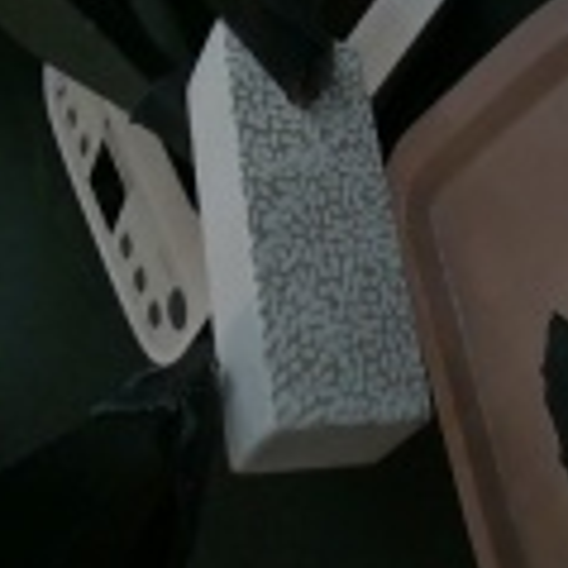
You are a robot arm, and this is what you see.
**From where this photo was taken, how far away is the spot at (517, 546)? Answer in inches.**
10.0 in

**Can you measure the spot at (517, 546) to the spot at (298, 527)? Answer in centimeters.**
9.4 cm

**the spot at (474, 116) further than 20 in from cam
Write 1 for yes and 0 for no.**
0

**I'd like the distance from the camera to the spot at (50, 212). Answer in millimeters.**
426 mm

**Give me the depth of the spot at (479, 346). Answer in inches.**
10.6 in

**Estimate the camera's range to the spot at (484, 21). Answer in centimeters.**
28.7 cm

